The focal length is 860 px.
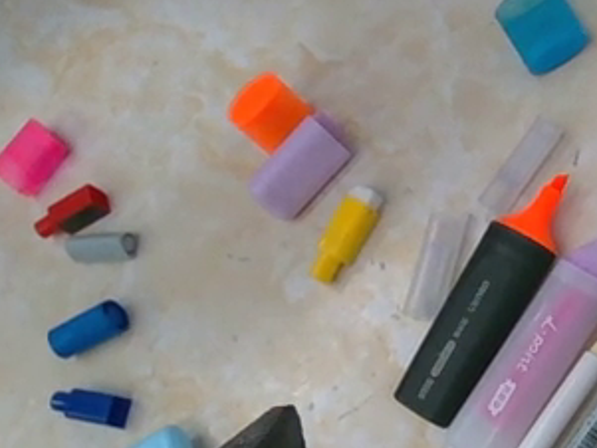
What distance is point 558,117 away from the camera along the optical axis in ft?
1.058

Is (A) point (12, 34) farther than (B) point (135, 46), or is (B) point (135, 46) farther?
(A) point (12, 34)

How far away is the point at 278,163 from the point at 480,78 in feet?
0.288

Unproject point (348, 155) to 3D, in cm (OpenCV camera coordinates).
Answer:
(2.1, -2.7, 35.5)

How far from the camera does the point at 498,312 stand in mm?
292

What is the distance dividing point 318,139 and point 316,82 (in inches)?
1.84

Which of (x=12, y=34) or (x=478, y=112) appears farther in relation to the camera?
(x=12, y=34)

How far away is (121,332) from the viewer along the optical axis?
0.384 metres

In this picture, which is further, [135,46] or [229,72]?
[135,46]

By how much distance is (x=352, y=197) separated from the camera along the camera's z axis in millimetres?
342

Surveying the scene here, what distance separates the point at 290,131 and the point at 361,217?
5.3 cm

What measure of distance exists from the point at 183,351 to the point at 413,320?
0.340 ft

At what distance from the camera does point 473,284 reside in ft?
0.980

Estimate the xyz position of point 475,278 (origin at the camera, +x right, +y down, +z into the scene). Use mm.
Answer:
(63, 19, 299)

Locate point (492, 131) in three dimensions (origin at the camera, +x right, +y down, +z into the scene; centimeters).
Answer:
(7.6, -3.6, 33.4)

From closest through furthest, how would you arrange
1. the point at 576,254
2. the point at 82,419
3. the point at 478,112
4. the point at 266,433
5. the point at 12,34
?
the point at 266,433, the point at 576,254, the point at 478,112, the point at 82,419, the point at 12,34

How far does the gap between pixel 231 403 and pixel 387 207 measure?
100 mm

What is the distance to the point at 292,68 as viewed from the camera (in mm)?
397

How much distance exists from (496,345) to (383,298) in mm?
55

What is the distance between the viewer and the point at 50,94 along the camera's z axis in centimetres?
46.9

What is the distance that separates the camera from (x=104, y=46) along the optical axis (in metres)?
0.463

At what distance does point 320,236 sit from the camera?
1.169 ft

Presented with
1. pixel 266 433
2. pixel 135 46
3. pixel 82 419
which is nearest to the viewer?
pixel 266 433
